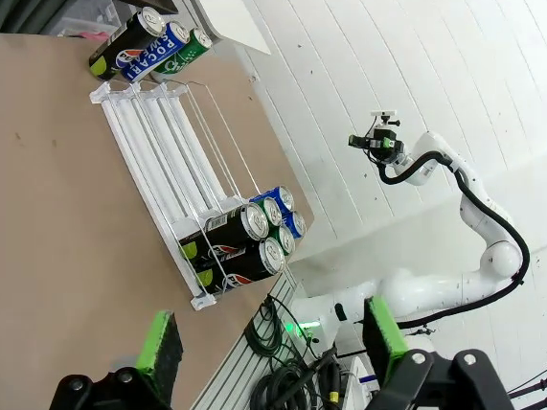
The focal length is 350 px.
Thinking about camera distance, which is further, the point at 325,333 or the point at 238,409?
the point at 325,333

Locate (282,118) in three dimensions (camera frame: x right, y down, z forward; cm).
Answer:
(5.2, -53.6, 210.5)

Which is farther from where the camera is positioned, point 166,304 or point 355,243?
point 355,243

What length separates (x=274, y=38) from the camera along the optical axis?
2.00m

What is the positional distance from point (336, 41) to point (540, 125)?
133.2cm

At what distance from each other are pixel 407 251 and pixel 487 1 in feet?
5.34

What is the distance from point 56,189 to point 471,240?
210.3 cm

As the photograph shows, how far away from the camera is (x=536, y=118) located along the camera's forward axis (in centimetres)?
157.6

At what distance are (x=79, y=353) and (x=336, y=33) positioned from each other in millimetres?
2041

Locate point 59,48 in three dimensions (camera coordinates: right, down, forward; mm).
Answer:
(-338, -246, 436)

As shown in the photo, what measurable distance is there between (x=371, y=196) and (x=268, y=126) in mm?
1126

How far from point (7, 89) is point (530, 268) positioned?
8.243ft

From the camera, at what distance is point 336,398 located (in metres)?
1.03

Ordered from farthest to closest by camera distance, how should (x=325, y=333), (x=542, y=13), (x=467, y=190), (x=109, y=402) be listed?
(x=542, y=13) → (x=325, y=333) → (x=467, y=190) → (x=109, y=402)

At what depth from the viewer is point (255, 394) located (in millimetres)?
755

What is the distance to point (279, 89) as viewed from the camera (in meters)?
2.07

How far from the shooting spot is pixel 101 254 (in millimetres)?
405

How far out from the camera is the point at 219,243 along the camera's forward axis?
0.49 metres

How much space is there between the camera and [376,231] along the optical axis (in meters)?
2.06

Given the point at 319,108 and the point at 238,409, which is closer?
the point at 238,409

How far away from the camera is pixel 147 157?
54.0 cm

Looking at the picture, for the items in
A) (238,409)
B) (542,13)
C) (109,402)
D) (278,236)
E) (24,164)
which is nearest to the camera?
(109,402)

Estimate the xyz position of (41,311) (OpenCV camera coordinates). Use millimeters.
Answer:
(-249, 114, 303)
